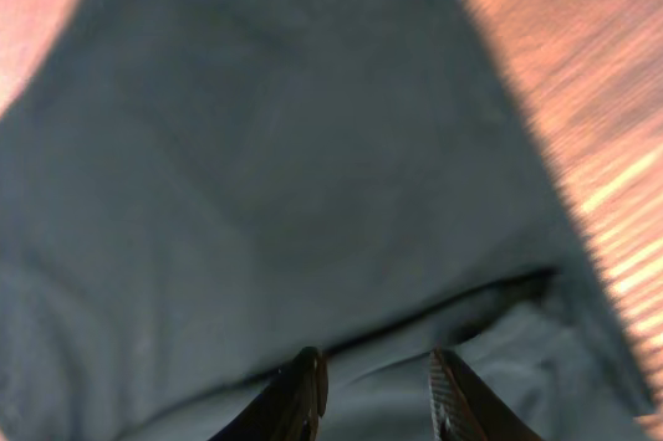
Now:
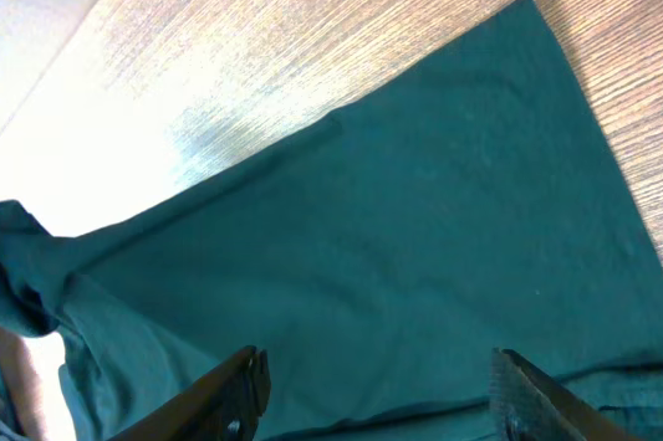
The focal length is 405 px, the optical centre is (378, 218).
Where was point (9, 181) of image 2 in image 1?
out of view
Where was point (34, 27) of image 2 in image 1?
out of view
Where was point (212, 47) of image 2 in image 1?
out of view
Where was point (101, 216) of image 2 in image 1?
out of view
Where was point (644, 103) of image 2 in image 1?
out of view
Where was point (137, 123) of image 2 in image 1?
out of view
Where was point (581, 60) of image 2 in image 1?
out of view
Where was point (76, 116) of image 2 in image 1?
out of view
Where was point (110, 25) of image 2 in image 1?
out of view
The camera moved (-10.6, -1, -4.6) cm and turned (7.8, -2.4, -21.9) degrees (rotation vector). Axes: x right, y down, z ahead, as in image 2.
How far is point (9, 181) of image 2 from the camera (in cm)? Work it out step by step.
Same point in image 1: out of view, so can't triangulate
Depth ≈ 55.2 cm
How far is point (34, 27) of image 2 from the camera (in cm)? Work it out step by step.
Same point in image 1: out of view, so can't triangulate
Depth ≈ 43.6 cm
